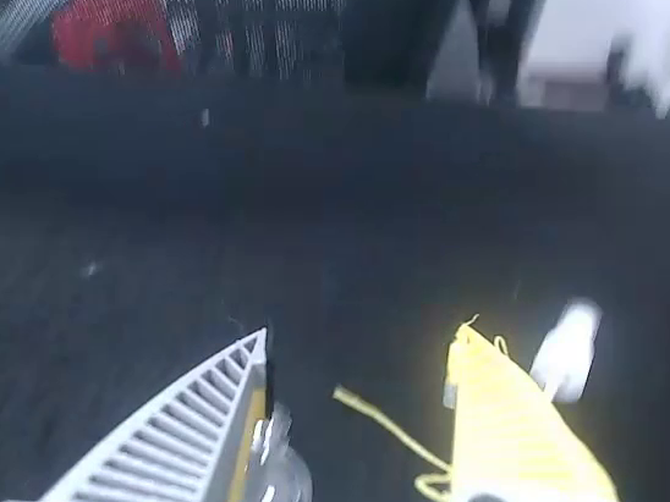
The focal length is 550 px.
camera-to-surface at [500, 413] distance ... 0.100 metres
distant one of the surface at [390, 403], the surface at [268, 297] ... the surface at [268, 297]
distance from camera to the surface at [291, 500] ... 0.231 metres
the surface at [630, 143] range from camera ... 0.372 metres
